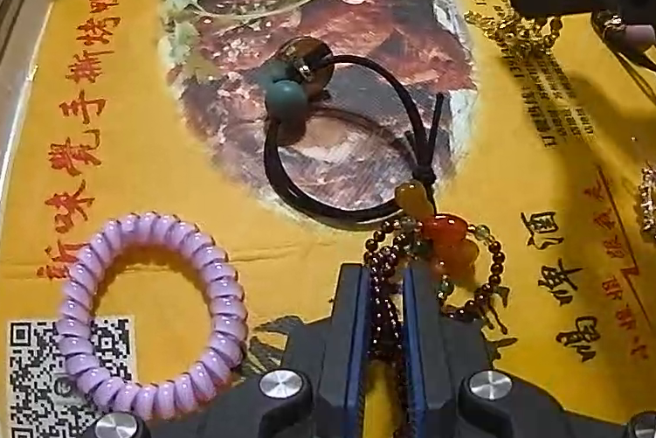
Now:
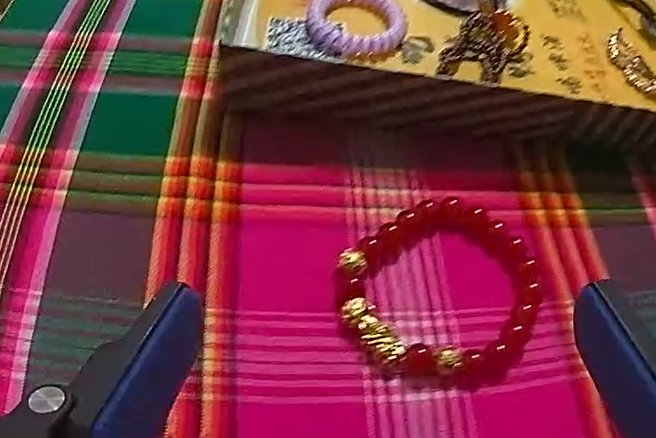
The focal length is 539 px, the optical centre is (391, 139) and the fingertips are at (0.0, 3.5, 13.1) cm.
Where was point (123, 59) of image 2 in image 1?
out of view
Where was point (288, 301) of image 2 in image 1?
out of view
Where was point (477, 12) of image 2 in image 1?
[392, 209]
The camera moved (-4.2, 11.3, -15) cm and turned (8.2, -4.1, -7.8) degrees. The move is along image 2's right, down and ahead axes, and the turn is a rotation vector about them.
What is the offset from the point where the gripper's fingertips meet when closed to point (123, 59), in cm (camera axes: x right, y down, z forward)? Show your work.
In image 1: out of view, so can't triangulate
Estimated depth ~ 22.3 cm
Right of the camera ~ -12.3 cm
Down from the camera ~ -3.6 cm
Offset = (right, down, depth) - fingertips = (-12.3, -3.6, 22.3) - (0.0, 3.5, 13.1) = (-12.3, -7.1, 9.2) cm
Between the fingers? no
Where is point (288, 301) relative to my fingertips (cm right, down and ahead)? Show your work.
In image 1: out of view, so can't triangulate
Estimated depth ~ 16.6 cm
Right of the camera ~ -3.3 cm
Down from the camera ~ 5.2 cm
Offset = (right, down, depth) - fingertips = (-3.3, 5.2, 16.6) - (0.0, 3.5, 13.1) = (-3.3, 1.7, 3.5) cm
Between the fingers? no
